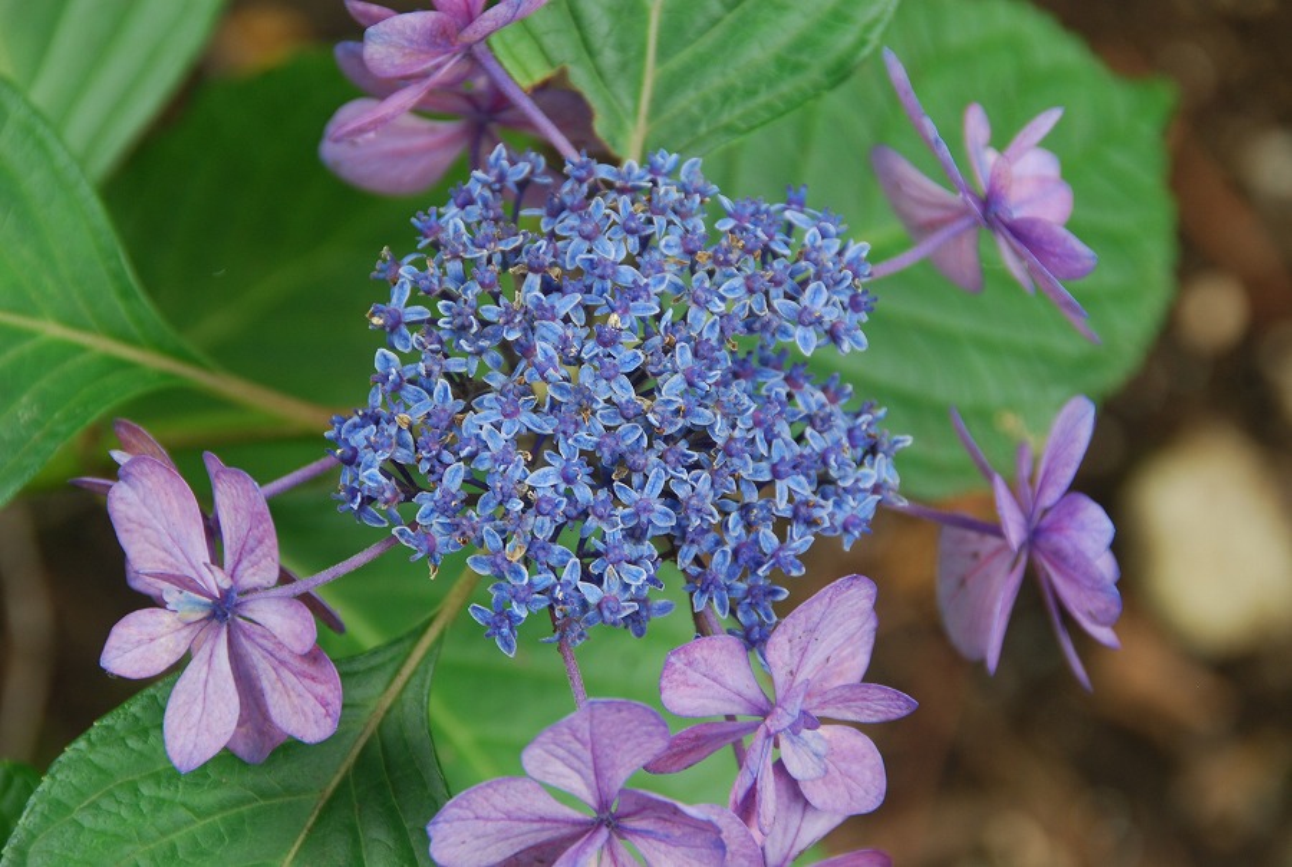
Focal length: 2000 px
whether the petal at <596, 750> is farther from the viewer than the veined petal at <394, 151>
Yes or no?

no

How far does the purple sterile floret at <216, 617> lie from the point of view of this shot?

10.5 inches

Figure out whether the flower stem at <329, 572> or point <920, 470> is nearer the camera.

the flower stem at <329, 572>

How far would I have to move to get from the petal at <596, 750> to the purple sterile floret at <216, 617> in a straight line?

2.2 inches

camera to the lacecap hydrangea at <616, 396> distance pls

10.8 inches

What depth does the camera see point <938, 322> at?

16.2 inches

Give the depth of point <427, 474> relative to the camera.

11.0 inches

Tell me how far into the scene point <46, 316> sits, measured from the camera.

12.6 inches

